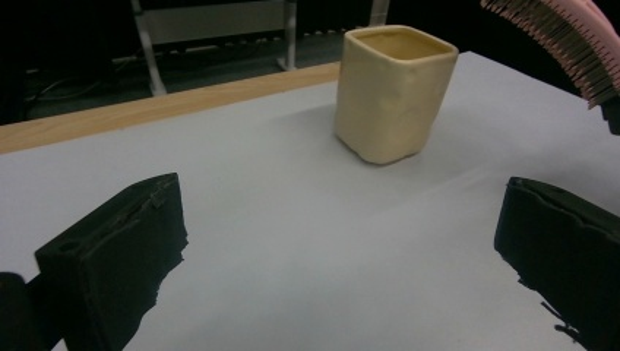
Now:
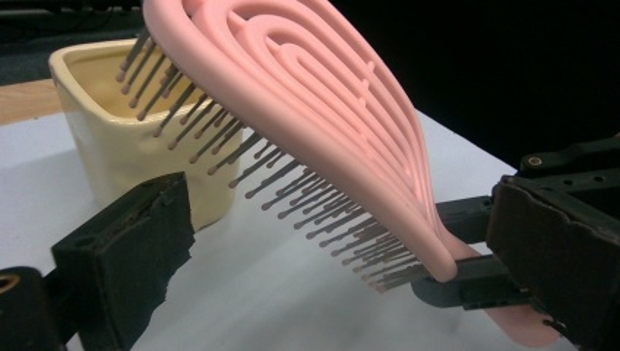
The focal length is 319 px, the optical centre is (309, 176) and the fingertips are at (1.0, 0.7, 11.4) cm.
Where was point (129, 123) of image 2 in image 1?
[408, 62]
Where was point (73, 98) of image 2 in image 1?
[366, 53]
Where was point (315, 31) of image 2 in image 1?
out of view
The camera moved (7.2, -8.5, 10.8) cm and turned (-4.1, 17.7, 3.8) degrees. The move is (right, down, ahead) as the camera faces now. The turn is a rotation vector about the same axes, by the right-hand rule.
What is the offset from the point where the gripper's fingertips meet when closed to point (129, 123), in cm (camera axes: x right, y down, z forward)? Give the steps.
In image 1: (408, 62)
Lens distortion: small
Without the rotation = (408, 62) rotated by (4.1, -17.7, -3.8) degrees = (299, 38)
Parallax in x = 299 − 129 = 170 px
Pixels from centre = 299 − 309 = -10 px
Depth = (focal length × move right − pixels from centre × move ahead) / parallax = (319 × 7.2 − (-10) × 10.8) / 170 = (2296.8 − (-108)) / 170 = 2404.8 / 170 = 14.1 cm
Right of the camera = (x − centre x) × depth / focal length = (129 − 309) × 14.1 / 319 = -8.0 cm
Down from the camera = (y − centre y) × depth / focal length = (123 − 176) × 14.1 / 319 = -2.3 cm
From the fingertips = (right, down, depth) − fingertips = (-8.0, -2.3, 14.1) − (1.0, 0.7, 11.4) = (-9.0, -3.0, 2.7) cm
Between the fingers? no
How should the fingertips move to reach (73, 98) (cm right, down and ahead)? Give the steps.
In image 1: (366, 53)
Lens distortion: small
Without the rotation = (366, 53) rotated by (4.1, -17.7, -3.8) degrees = (258, 26)
Parallax in x = 258 − 73 = 185 px
Pixels from centre = 258 − 309 = -51 px
Depth = (focal length × move right − pixels from centre × move ahead) / parallax = (319 × 7.2 − (-51) × 10.8) / 185 = (2296.8 − (-550.8)) / 185 = 2847.6 / 185 = 15.4 cm
Right of the camera = (x − centre x) × depth / focal length = (73 − 309) × 15.4 / 319 = -11.4 cm
Down from the camera = (y − centre y) × depth / focal length = (98 − 176) × 15.4 / 319 = -3.8 cm
From the fingertips = (right, down, depth) − fingertips = (-11.4, -3.8, 15.4) − (1.0, 0.7, 11.4) = (-12.4, -4.5, 4.0) cm
Between the fingers? no
